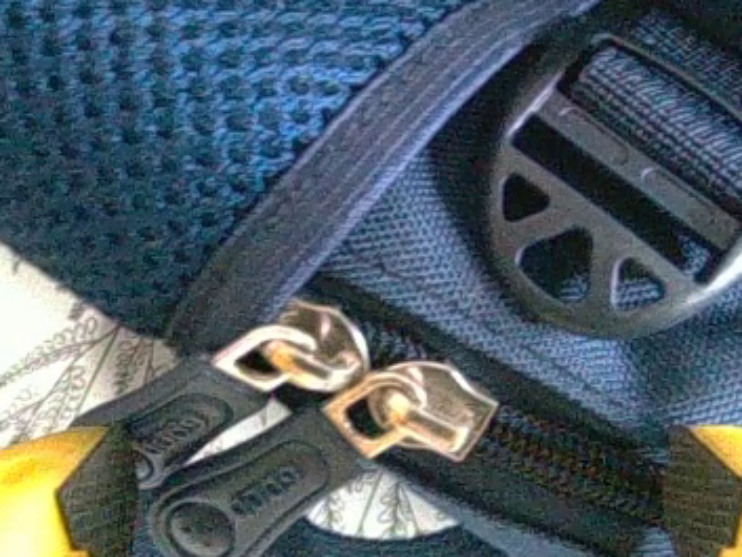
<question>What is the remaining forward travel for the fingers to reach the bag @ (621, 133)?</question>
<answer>1.6 cm.</answer>
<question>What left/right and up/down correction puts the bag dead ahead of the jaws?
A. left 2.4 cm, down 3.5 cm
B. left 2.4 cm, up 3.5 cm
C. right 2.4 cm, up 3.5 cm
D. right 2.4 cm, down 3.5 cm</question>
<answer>C</answer>
